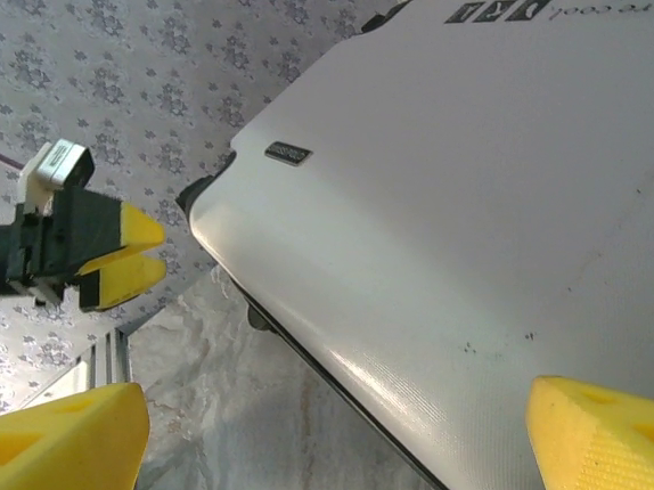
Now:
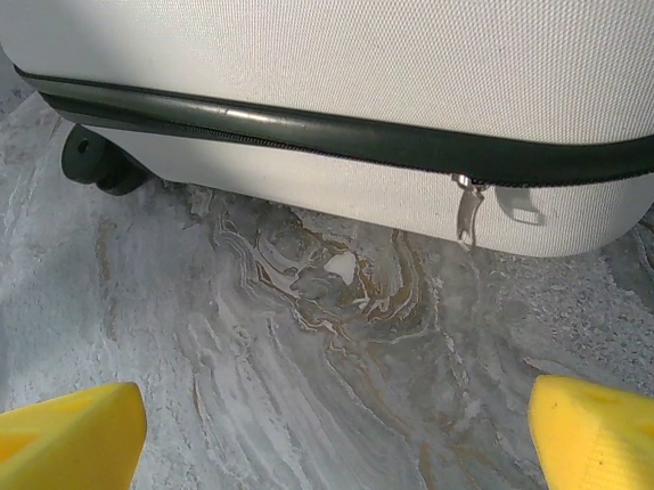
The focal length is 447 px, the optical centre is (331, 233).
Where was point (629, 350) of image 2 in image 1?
out of view
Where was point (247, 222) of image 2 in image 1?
hidden
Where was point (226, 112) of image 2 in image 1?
moved
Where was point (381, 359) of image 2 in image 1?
out of view
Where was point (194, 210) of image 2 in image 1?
hidden
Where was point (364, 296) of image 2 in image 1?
out of view
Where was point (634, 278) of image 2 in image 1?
out of view
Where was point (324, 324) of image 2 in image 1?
out of view
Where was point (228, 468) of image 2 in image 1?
out of view
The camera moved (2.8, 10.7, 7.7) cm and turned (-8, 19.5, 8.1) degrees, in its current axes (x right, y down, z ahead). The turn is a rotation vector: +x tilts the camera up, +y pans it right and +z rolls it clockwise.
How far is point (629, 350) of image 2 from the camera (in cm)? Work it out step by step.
In image 1: out of view, so can't triangulate
Depth ≈ 19.1 cm
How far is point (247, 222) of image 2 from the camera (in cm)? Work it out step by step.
In image 1: hidden, so can't triangulate
Depth ≈ 31.0 cm
